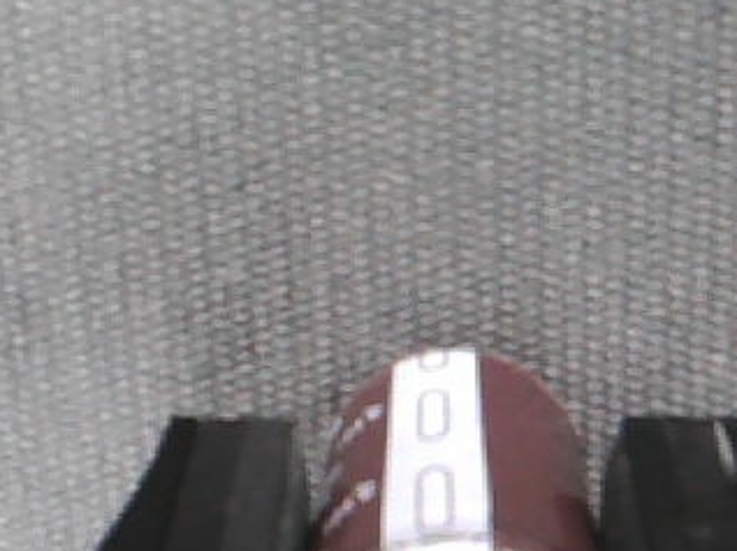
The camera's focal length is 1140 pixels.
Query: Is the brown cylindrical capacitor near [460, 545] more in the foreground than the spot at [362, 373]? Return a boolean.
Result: True
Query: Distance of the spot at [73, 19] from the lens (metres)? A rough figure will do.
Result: 0.12 metres.
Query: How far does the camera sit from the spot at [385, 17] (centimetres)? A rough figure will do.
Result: 12 centimetres.
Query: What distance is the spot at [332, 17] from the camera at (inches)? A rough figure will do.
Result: 5 inches.
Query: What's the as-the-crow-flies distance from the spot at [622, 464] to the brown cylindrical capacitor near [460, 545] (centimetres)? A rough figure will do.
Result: 2 centimetres.
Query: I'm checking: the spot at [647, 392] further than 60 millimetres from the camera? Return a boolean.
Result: True
